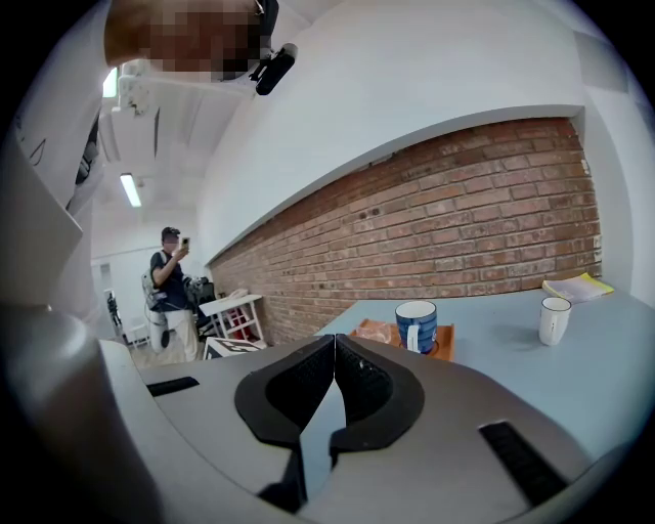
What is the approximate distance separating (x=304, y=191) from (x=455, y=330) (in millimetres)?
915

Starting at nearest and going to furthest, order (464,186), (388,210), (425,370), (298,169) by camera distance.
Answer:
(425,370) < (464,186) < (388,210) < (298,169)

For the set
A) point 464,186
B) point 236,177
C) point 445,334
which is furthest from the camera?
point 236,177

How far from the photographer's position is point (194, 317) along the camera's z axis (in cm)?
196.4

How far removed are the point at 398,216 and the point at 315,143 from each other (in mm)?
551

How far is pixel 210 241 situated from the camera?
230.0cm

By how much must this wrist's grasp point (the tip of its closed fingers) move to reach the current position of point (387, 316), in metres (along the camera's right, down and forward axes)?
(0.219, 0.171, 0.474)

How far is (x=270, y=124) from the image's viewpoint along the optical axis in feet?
2.880

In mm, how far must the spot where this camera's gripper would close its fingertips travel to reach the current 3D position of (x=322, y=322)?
1030

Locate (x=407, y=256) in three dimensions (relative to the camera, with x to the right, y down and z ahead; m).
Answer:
(0.328, -0.018, 0.654)

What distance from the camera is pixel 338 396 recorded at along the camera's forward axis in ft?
0.878

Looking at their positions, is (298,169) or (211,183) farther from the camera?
(211,183)

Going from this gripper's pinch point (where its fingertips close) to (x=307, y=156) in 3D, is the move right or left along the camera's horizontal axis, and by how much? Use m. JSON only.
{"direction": "left", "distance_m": 0.133}

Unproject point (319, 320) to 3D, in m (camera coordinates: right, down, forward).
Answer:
(-0.103, 0.435, 1.074)

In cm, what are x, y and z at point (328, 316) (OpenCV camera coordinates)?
(-4.1, 38.1, 101.5)

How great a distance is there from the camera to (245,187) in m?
1.205

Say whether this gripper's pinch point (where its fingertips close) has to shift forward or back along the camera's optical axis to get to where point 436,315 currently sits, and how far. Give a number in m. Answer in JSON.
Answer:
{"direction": "forward", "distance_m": 0.131}

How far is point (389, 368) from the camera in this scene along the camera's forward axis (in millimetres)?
64

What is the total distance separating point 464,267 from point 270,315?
167.7 cm

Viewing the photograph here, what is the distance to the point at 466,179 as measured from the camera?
452 mm

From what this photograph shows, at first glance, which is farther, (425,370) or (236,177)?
(236,177)

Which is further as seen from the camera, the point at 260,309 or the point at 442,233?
the point at 260,309

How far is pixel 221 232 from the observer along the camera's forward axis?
5.861 ft

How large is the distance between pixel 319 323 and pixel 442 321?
0.837 meters

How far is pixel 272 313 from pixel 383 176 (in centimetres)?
153.5

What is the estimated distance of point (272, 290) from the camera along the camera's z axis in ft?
4.619
